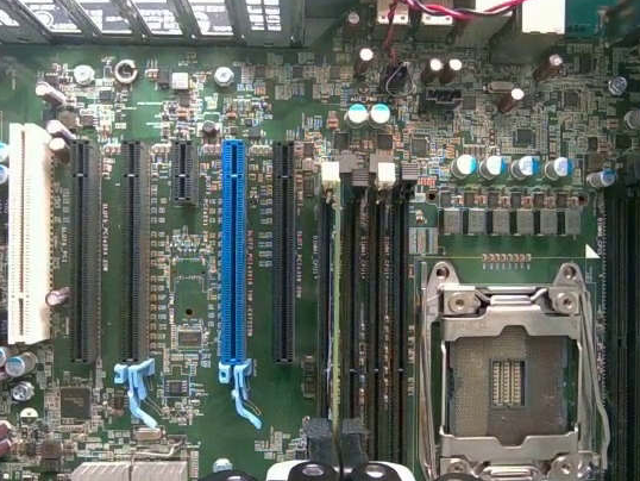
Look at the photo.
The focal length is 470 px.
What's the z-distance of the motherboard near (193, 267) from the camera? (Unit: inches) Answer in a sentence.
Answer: The camera sees the motherboard near (193, 267) at a depth of 7.7 in.
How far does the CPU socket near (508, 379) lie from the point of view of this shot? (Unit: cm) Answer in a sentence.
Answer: The range from the camera to the CPU socket near (508, 379) is 19.8 cm.
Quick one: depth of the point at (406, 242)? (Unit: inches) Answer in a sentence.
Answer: From the lens, the point at (406, 242) is about 7.8 in away.
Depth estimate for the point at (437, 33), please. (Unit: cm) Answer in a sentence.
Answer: The distance between the lens and the point at (437, 33) is 19.7 cm.
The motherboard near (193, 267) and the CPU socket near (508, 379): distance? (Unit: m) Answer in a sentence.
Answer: In the real scene, the motherboard near (193, 267) and the CPU socket near (508, 379) are separated by 0.142 m, point to point.
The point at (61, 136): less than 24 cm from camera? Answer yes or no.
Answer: Yes.
